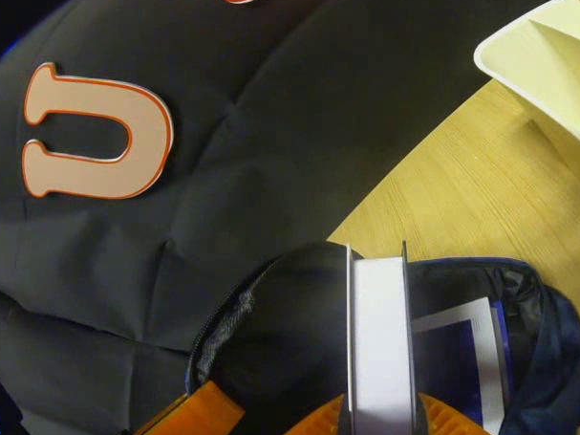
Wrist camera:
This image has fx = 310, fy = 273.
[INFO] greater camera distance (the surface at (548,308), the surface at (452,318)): the surface at (452,318)
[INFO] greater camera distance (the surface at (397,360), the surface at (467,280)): the surface at (467,280)
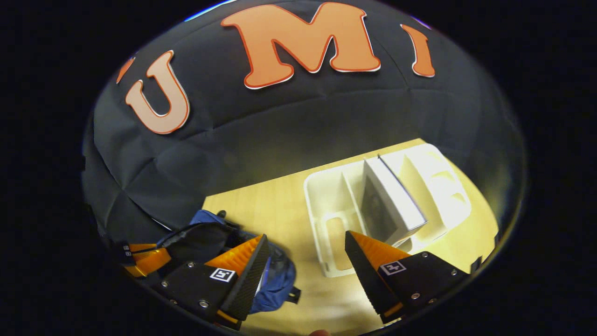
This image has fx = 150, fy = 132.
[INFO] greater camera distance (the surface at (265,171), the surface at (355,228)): the surface at (265,171)
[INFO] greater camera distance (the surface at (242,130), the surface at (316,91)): the surface at (242,130)
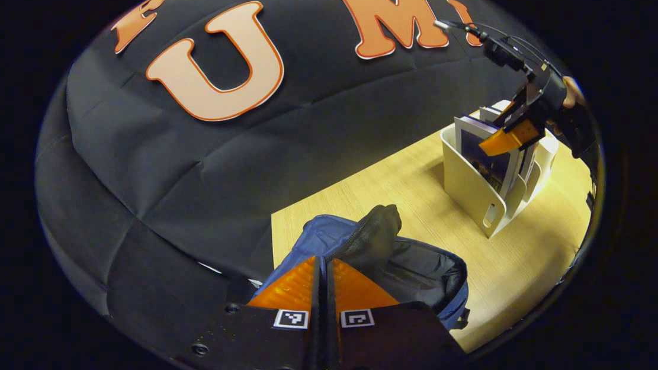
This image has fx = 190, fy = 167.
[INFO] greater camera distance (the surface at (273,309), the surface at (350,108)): the surface at (350,108)
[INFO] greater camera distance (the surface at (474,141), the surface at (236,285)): the surface at (236,285)
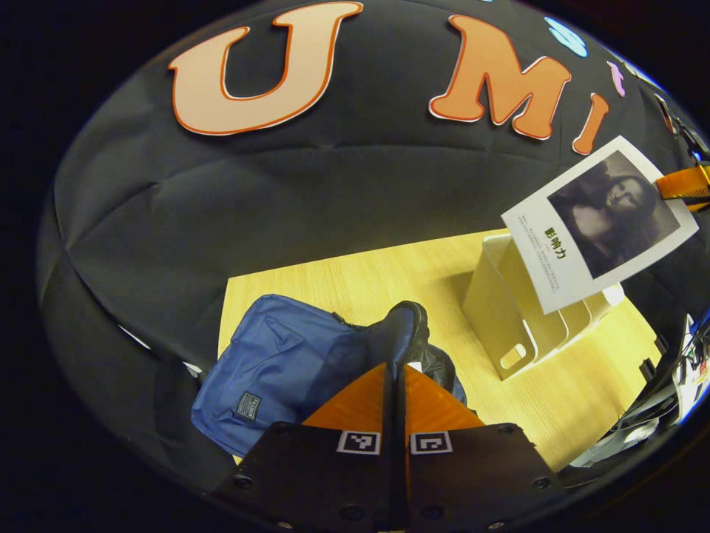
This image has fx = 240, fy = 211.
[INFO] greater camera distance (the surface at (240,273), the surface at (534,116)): the surface at (240,273)
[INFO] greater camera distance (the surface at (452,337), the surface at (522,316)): the surface at (452,337)
